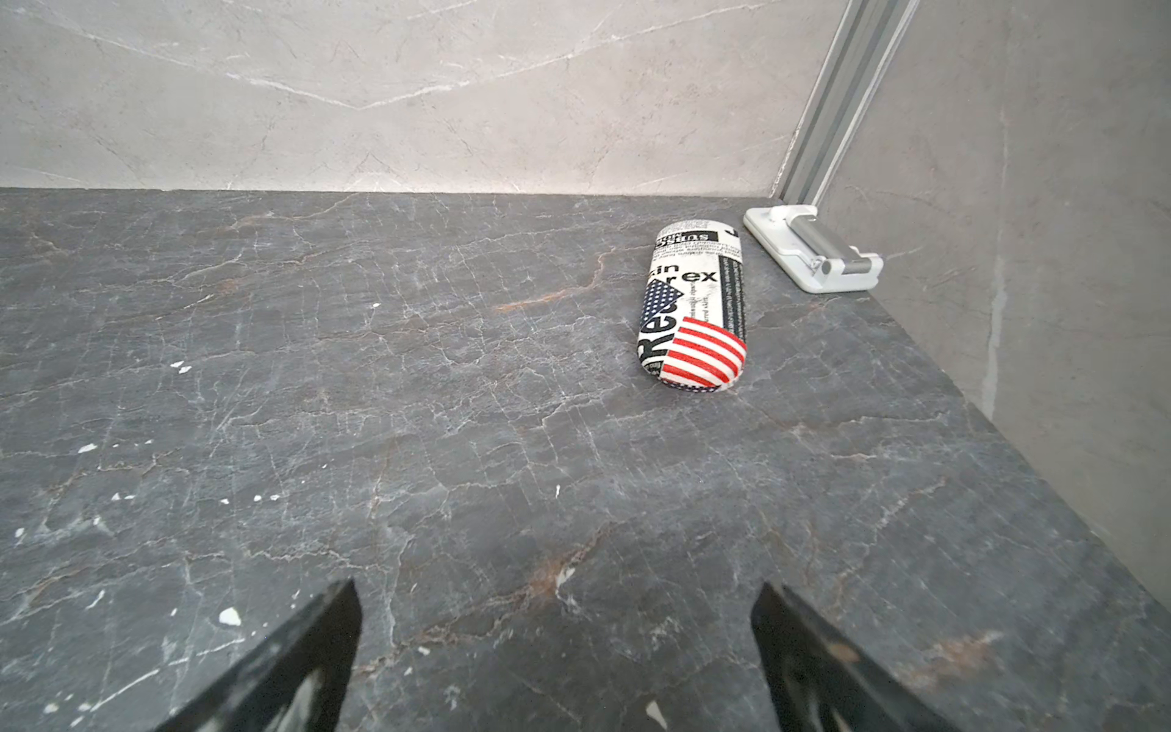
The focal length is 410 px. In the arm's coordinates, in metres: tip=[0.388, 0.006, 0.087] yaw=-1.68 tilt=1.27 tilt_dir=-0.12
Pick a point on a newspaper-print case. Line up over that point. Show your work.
Newspaper-print case: pixel (694, 305)
Spot straight below the gripper: (553, 679)
Gap right in the picture ~ 0.077 m
Gap up in the picture ~ 0.167 m
Picture right, in the arm's axes = (cos(yaw), sin(yaw)) = (cos(-1.68), sin(-1.68)) = (-0.109, -0.994)
Picture up, in the arm's axes = (-sin(yaw), cos(yaw)) = (0.994, -0.109)
Move = gap right * picture right + gap up * picture up = 0.077 * (-0.109, -0.994) + 0.167 * (0.994, -0.109) = (0.158, -0.095) m
New position = tip + move = (0.388, 0.006) + (0.158, -0.095) = (0.546, -0.089) m
Distance to move = sqrt(0.158**2 + (-0.095)**2) = 0.184 m
Lined up before the move (within 0.02 m)? 0.184 >= 0.02, so no
